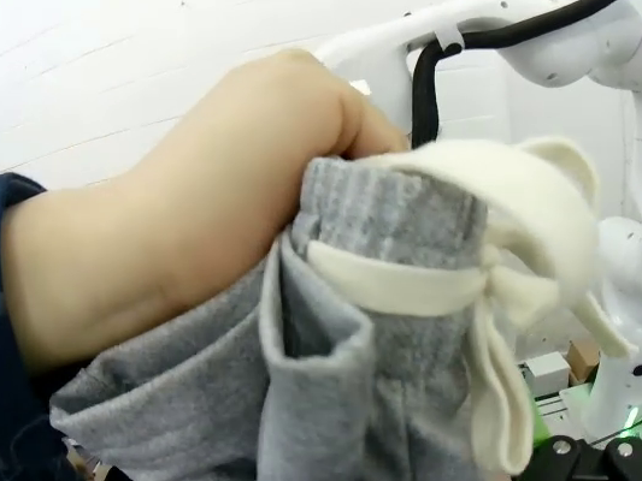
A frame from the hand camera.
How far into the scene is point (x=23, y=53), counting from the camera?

1.463m

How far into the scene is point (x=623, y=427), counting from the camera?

0.577m

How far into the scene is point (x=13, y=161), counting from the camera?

1.629m

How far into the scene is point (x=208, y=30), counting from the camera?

1.464m

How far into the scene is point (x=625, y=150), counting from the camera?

1.465m

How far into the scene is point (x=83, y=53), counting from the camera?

1.484m

